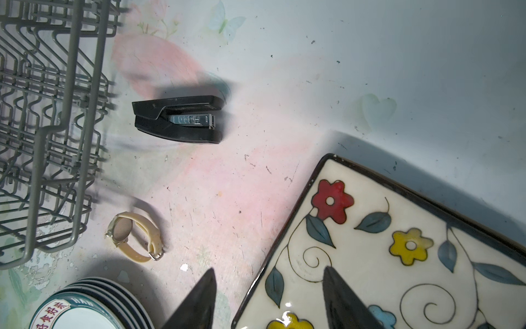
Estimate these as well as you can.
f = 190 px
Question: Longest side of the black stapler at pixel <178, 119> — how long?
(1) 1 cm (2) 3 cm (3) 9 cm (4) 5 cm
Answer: 3

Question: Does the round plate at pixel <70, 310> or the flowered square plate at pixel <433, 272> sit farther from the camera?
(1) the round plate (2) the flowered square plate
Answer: 1

